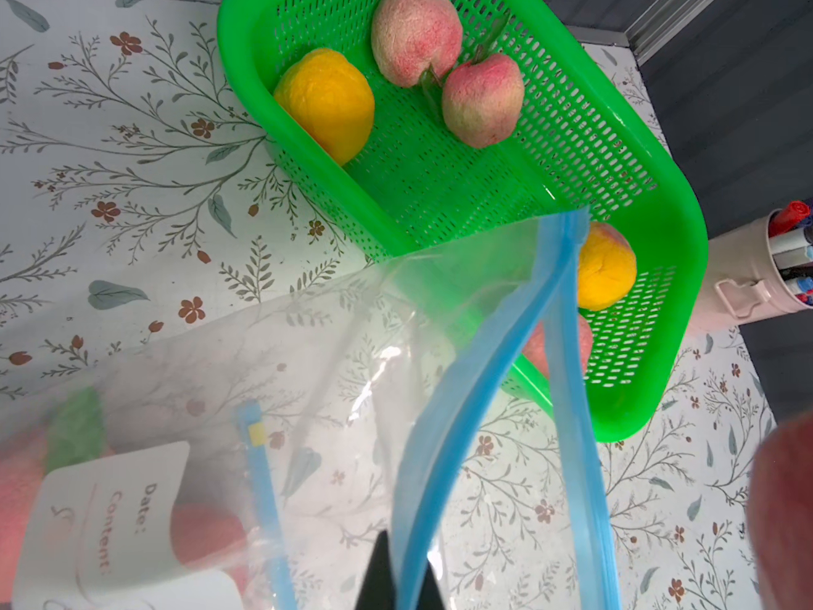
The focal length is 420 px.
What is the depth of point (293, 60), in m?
0.297
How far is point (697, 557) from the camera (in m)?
0.405
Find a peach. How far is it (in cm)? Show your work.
Location: (417, 23)
Opposite edges: (371, 35), (462, 35)
Apparent size = 462 - 371 = 91 px
Physical size ≈ 7.4 cm
Distance from the camera = focal length * physical size / apparent size = 420 * 7.4 / 91 = 34.2 cm
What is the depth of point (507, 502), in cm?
33.9
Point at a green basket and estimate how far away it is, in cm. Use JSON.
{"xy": [422, 190], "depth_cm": 36.7}
